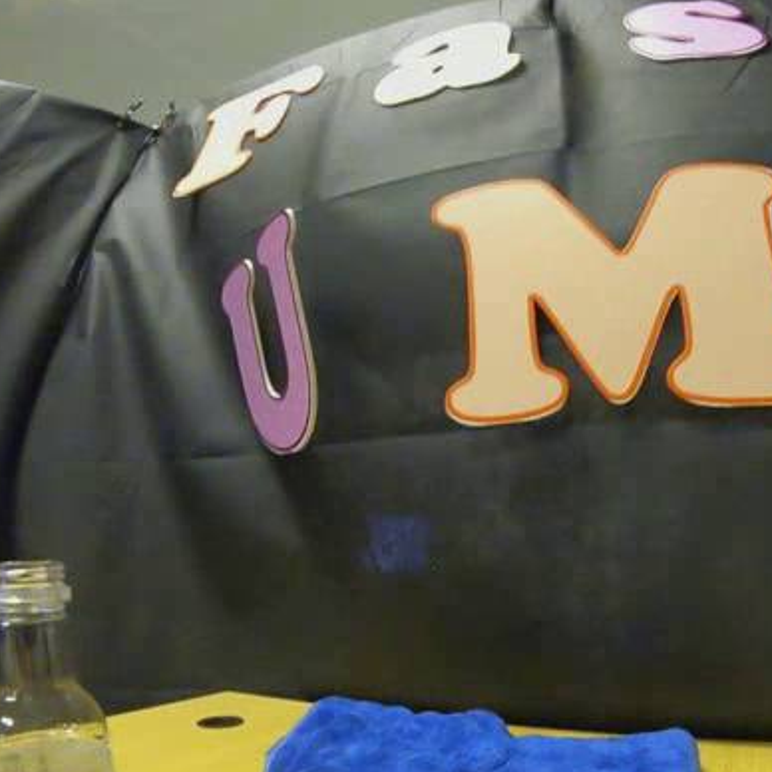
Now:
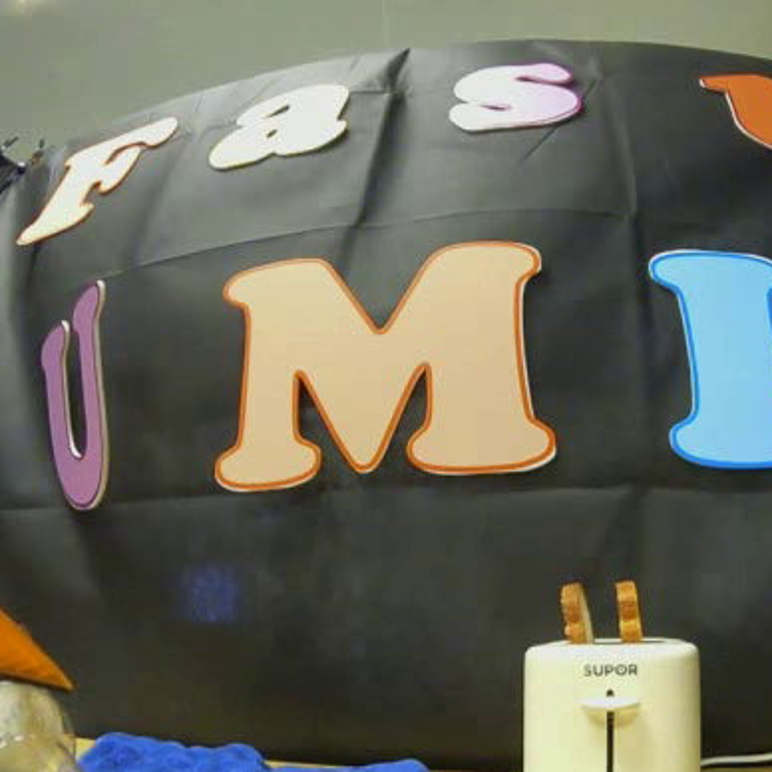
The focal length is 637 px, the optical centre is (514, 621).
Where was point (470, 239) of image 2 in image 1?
[701, 160]
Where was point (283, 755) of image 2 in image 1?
[523, 721]
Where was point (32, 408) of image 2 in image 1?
[217, 353]
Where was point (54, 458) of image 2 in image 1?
[248, 402]
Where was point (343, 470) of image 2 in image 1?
[594, 401]
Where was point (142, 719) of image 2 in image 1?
[359, 679]
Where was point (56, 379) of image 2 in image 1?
[244, 319]
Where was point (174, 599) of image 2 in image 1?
[398, 548]
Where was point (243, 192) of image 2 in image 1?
[424, 123]
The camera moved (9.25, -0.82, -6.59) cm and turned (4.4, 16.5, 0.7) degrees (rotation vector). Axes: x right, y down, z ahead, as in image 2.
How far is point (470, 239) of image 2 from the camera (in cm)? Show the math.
Same point in image 1: (701, 160)
Lens distortion: too large to triangulate
Estimated depth ≈ 65.5 cm
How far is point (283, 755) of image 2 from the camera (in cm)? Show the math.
Same point in image 1: (523, 721)
Lens distortion: too large to triangulate
Estimated depth ≈ 73.5 cm
